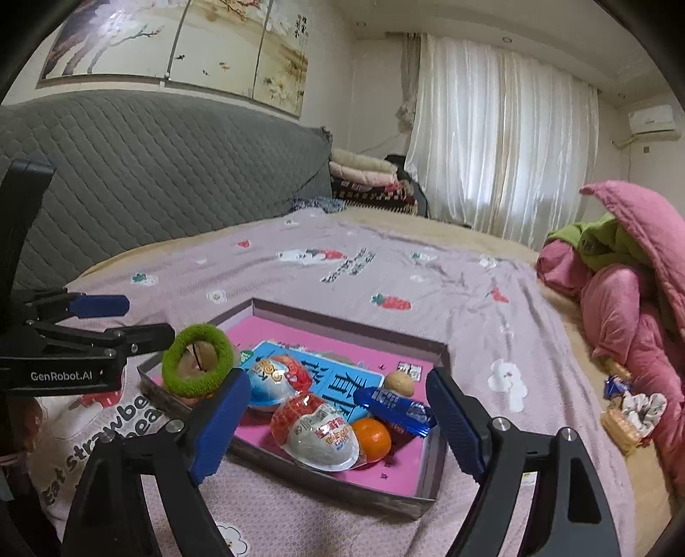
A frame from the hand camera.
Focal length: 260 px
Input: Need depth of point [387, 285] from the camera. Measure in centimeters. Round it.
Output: 56 cm.
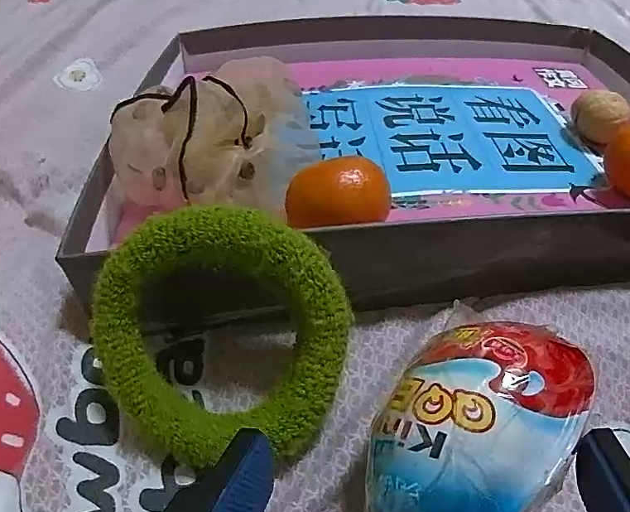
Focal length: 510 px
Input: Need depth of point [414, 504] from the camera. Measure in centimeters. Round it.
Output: 10 cm.
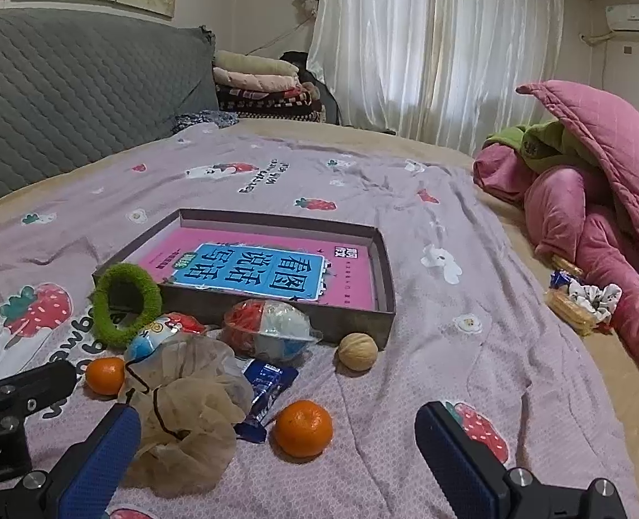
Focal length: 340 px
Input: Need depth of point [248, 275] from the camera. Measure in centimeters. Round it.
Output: 38 cm.
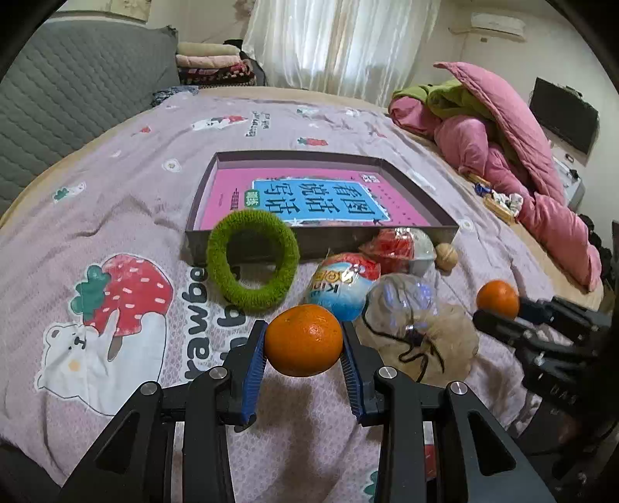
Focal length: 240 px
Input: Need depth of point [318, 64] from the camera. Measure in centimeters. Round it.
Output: 201 cm.
